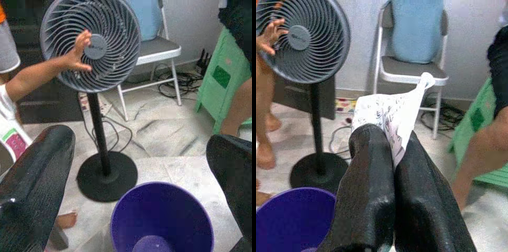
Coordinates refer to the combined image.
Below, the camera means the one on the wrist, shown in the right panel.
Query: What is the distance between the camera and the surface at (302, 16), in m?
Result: About 0.525 m.
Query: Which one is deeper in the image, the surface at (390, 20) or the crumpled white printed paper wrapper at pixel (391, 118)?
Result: The surface at (390, 20).
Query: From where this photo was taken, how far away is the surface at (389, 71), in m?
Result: About 1.139 m.
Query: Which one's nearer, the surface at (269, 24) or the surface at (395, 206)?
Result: The surface at (395, 206).
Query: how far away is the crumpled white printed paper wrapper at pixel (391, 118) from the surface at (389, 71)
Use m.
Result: About 1.094 m.
